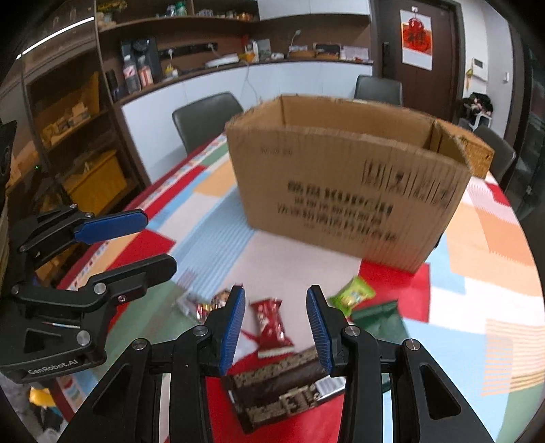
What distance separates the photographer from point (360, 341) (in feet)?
0.23

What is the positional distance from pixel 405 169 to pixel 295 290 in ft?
0.53

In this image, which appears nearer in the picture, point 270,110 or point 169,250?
point 270,110

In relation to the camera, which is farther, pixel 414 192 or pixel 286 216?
pixel 286 216

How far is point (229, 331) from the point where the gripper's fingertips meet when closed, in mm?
54

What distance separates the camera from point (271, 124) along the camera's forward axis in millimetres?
265

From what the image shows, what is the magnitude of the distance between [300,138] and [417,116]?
184 mm

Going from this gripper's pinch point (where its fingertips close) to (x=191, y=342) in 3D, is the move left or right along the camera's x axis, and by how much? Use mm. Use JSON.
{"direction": "left", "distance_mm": 32}

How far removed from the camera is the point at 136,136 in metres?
0.75

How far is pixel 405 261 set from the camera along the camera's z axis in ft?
0.67

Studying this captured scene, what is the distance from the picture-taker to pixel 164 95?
2.554 feet

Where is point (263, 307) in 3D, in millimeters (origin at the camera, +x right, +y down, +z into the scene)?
(-12, 70, 194)

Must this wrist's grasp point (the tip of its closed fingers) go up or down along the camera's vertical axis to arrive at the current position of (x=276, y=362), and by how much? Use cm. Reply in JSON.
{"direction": "down", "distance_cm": 7.4}

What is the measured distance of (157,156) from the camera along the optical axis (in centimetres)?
90.2

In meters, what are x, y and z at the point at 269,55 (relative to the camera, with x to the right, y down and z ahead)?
(-0.059, -1.860, 1.581)

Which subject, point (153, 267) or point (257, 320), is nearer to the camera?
point (153, 267)

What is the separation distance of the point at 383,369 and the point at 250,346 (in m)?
0.14

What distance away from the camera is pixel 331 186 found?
0.18 meters

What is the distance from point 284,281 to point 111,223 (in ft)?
0.60

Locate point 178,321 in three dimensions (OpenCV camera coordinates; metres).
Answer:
(-0.110, 0.098, 0.206)

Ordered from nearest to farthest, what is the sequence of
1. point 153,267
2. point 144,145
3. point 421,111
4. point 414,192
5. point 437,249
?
1. point 153,267
2. point 414,192
3. point 437,249
4. point 144,145
5. point 421,111

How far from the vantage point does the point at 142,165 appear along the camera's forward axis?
0.85m

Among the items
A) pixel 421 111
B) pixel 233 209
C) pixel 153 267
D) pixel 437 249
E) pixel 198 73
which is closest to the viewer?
pixel 153 267

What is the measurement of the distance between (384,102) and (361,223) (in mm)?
1564

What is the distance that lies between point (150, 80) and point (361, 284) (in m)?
1.22

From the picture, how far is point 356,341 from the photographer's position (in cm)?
7.1

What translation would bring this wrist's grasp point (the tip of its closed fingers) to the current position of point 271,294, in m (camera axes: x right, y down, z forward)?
(-0.005, 0.029, 0.093)
